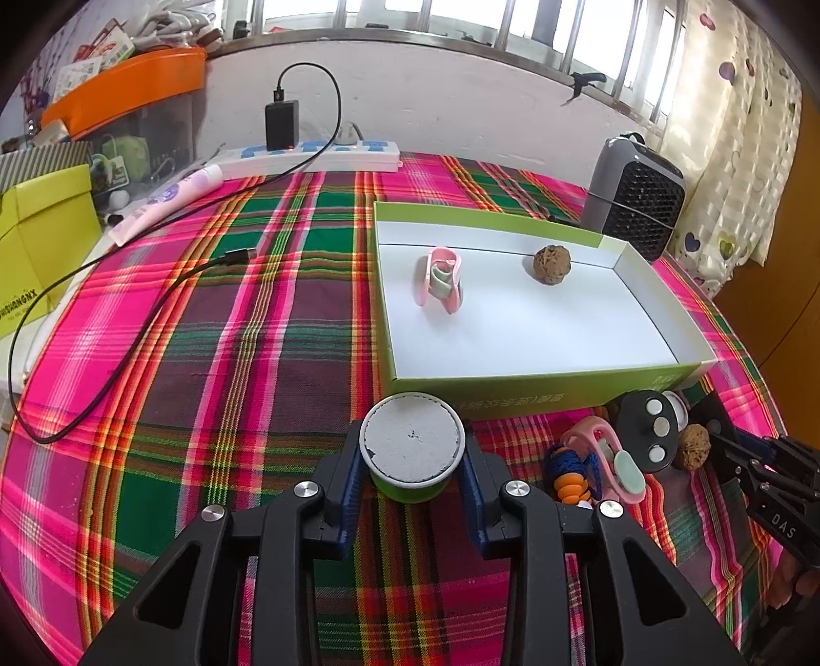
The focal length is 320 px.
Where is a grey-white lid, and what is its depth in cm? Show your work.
Position in the image: (410, 443)
Edge pixels: (368, 466), (462, 423)
Size in pixels = √((462 − 368)² + (466 − 423)²) = 103 px
True size ≈ 3.4 cm
Depth = focal length × true size ÷ size in pixels = 320 × 3.4 ÷ 103 = 10.6 cm
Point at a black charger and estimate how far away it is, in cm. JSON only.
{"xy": [282, 125], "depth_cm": 29.3}
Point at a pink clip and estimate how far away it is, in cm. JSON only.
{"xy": [444, 279], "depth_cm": 18.7}
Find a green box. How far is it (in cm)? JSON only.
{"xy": [513, 395], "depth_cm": 12.5}
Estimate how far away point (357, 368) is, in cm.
15.2
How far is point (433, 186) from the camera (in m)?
0.330
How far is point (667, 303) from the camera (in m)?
0.199
